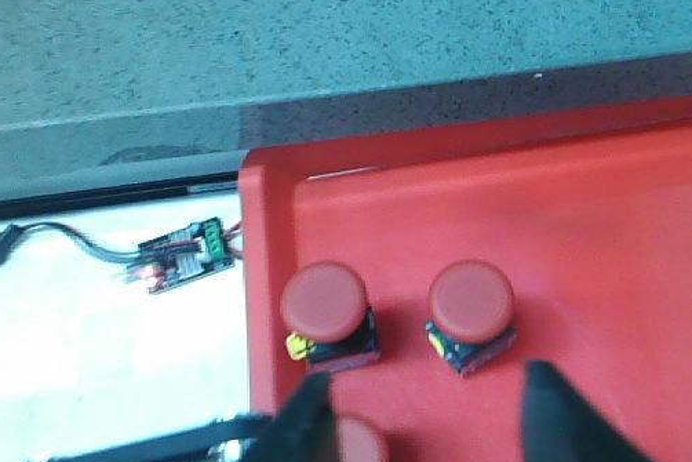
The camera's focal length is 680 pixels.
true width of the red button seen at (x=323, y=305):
3.7 centimeters.
